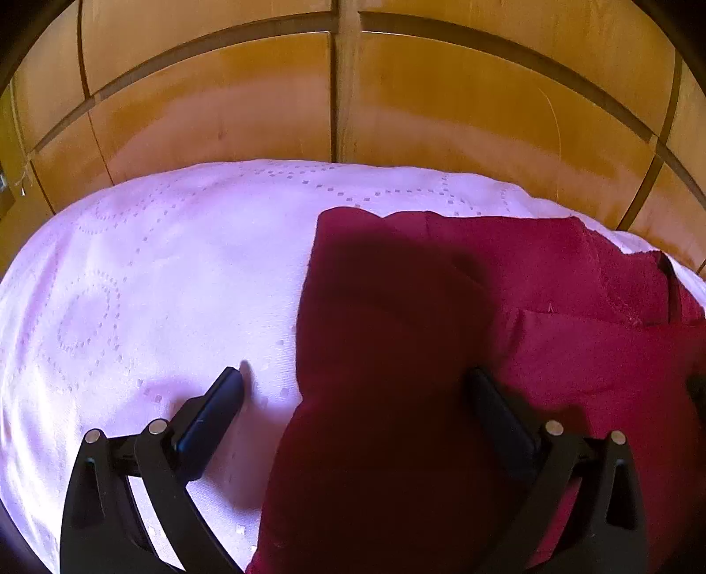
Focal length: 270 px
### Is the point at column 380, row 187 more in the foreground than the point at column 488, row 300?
no

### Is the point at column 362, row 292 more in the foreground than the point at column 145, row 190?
yes

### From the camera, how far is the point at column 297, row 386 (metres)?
Looks like 0.097 metres.

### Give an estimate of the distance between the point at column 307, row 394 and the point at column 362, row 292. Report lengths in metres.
Estimated: 0.044 metres.

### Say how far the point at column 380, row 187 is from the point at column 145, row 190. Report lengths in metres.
Roughly 0.210 metres in a straight line.

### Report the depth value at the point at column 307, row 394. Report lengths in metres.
0.090 metres.

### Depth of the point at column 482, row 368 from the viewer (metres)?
It's 0.099 metres away.

